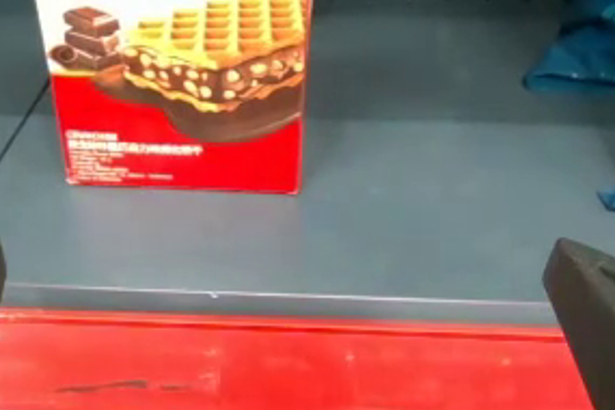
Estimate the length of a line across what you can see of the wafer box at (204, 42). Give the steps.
Physical span ≈ 10.3 cm
Opposite edges: (44, 42), (307, 42)
Apparent span = 307 - 44 = 263 px
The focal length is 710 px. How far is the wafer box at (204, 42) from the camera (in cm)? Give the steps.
Distance = focal length · physical span / apparent span = 710 · 10.3 / 263 = 27.8 cm
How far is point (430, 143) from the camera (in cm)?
33.7
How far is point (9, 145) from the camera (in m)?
0.34
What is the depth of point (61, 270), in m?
0.26
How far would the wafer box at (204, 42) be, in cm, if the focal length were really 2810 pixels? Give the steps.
Distance = focal length · physical span / apparent span = 2810 · 10.3 / 263 = 110.0 cm
